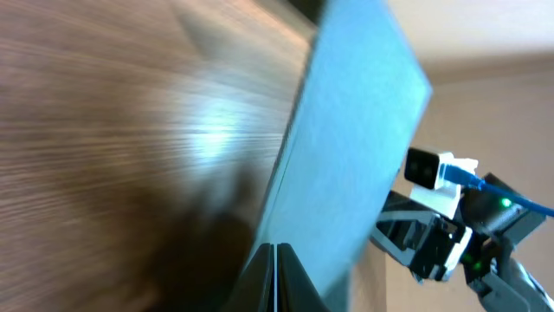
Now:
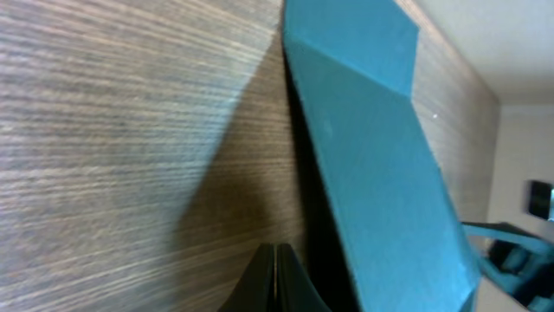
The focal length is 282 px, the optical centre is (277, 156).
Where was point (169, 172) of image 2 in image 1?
out of view
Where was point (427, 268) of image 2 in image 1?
hidden
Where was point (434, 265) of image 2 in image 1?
hidden
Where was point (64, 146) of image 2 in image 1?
out of view
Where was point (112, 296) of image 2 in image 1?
out of view
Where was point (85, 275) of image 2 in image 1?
out of view
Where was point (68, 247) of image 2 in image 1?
out of view
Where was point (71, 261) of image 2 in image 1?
out of view
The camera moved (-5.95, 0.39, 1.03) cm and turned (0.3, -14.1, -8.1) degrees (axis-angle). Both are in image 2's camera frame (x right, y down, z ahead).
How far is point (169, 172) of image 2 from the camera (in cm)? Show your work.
Match in image 1: out of view, so can't triangulate
Depth by eye ≈ 12.4 cm
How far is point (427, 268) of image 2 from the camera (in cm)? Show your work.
Match in image 1: hidden, so can't triangulate
Depth by eye ≈ 17.1 cm
